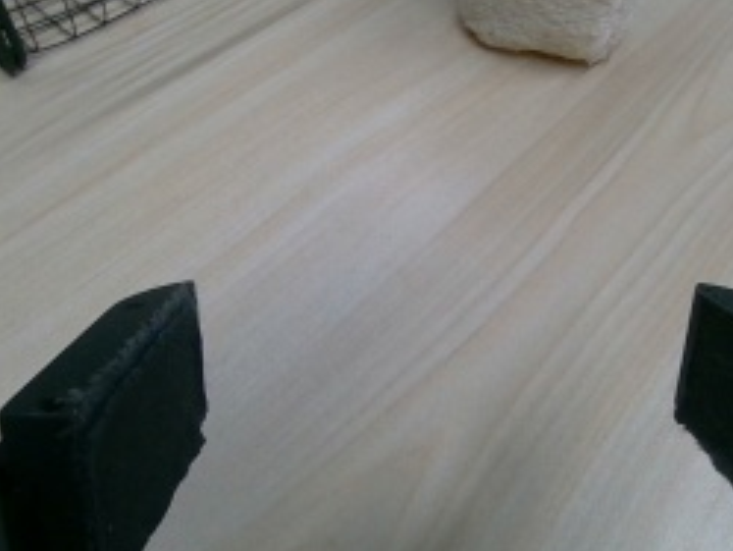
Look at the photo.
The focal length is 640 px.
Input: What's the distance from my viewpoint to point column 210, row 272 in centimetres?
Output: Around 17.3cm.
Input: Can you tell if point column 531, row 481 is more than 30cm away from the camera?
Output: No.
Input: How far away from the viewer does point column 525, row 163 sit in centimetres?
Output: Around 20.1cm.
